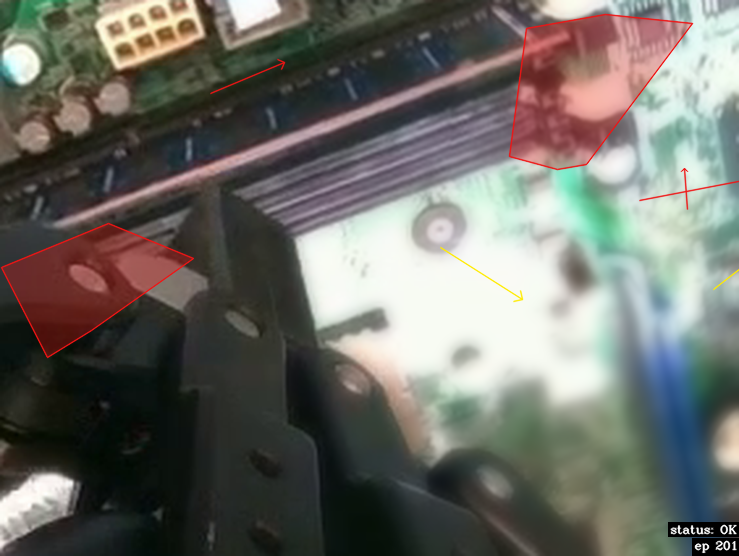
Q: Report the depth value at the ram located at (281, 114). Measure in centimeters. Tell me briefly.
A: I'd say 19.0cm.
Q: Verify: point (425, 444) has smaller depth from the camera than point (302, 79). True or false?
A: False.
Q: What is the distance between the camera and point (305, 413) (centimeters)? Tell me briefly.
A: Depth: 11.8cm.
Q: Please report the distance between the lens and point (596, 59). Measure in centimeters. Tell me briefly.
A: Looks like 20.8cm.
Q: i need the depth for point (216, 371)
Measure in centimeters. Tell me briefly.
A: Depth: 10.6cm.
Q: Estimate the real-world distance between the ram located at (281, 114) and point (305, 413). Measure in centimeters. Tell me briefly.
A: Estimated: 8.6cm.
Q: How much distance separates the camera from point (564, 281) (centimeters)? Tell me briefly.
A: I'd estimate 24.5cm.
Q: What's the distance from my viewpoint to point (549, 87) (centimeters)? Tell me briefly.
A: Depth: 21.0cm.
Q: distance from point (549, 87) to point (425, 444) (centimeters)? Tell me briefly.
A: Just about 9.3cm.
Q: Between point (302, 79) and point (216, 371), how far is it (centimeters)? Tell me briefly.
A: I get 10.6cm.
